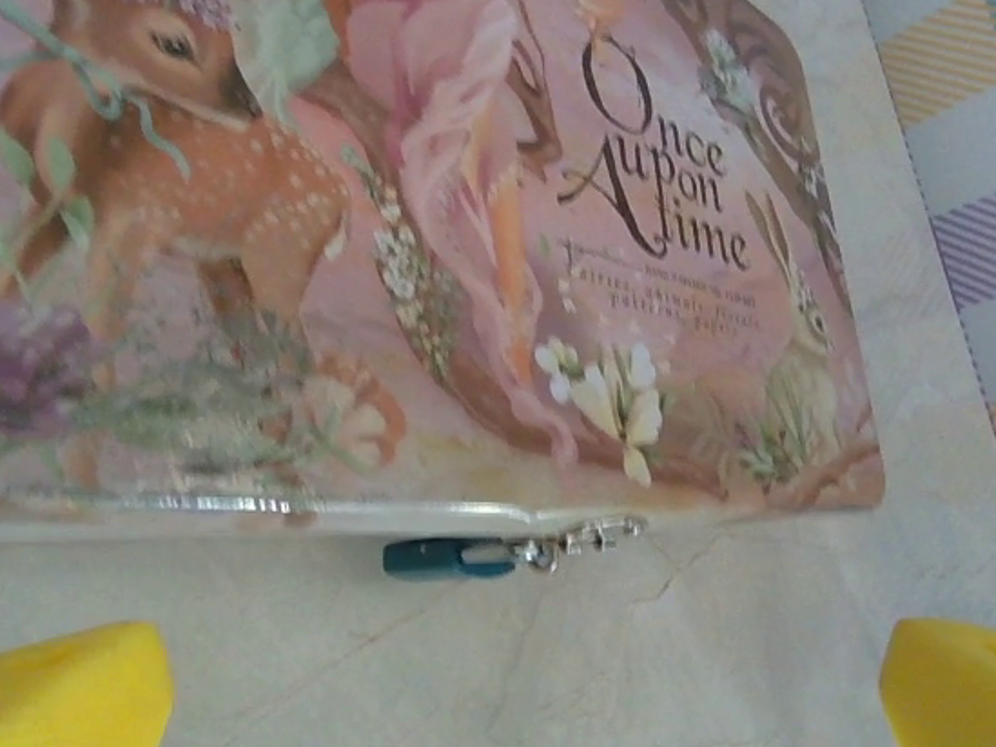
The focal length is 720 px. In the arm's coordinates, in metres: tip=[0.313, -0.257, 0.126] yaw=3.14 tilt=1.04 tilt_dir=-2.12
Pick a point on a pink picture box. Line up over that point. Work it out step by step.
Pink picture box: at (403, 225)
Spot straight below the gripper: (226, 664)
Error right in the picture ≈ -0.011 m, after correcting for the viewing angle (in raw pixels, the point is right of the landing spot)
Error up in the picture ≈ 0.072 m
Picture right, in the arm's axes = (cos(yaw), sin(yaw)) = (cos(3.14), sin(3.14)) = (-1.000, 0.002)
Picture up, in the arm's axes = (-sin(yaw), cos(yaw)) = (-0.002, -1.000)
Move = error right × picture right + error up × picture up = -0.011 × (-1.000, 0.002) + 0.072 × (-0.002, -1.000) = (0.011, -0.072) m
Goal = tip + move = (0.313, -0.257) + (0.011, -0.072) = (0.324, -0.329) m
Length of the move = √(0.011² + (-0.072)²) = 0.073 m
Lined up before moving (within 0.02 m)? 0.073 ≥ 0.02, so no
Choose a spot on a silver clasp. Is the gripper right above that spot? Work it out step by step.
Silver clasp: at (588, 537)
Spot straight below the gripper: (226, 664)
Error right in the picture ≈ 0.043 m
Error up in the picture ≈ 0.024 m
Picture right, in the arm's axes = (cos(yaw), sin(yaw)) = (cos(3.14), sin(3.14)) = (-1.000, 0.002)
Picture up, in the arm's axes = (-sin(yaw), cos(yaw)) = (-0.002, -1.000)
Move = error right × picture right + error up × picture up = 0.043 × (-1.000, 0.002) + 0.024 × (-0.002, -1.000) = (-0.043, -0.024) m
Goal = tip + move = (0.313, -0.257) + (-0.043, -0.024) = (0.270, -0.281) m
Length of the move = √((-0.043)² + (-0.024)²) = 0.049 m
Lined up (within 0.02 m)? 0.049 ≥ 0.02, so no
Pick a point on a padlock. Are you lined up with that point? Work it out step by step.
Padlock: at (443, 557)
Spot straight below the gripper: (226, 664)
Error right in the picture ≈ 0.036 m
Error up in the picture ≈ 0.024 m
Picture right, in the arm's axes = (cos(yaw), sin(yaw)) = (cos(3.14), sin(3.14)) = (-1.000, 0.002)
Picture up, in the arm's axes = (-sin(yaw), cos(yaw)) = (-0.002, -1.000)
Move = error right × picture right + error up × picture up = 0.036 × (-1.000, 0.002) + 0.024 × (-0.002, -1.000) = (-0.036, -0.024) m
Goal = tip + move = (0.313, -0.257) + (-0.036, -0.024) = (0.277, -0.281) m
Length of the move = √((-0.036)² + (-0.024)²) = 0.043 m
Lined up (within 0.02 m)? 0.043 ≥ 0.02, so no
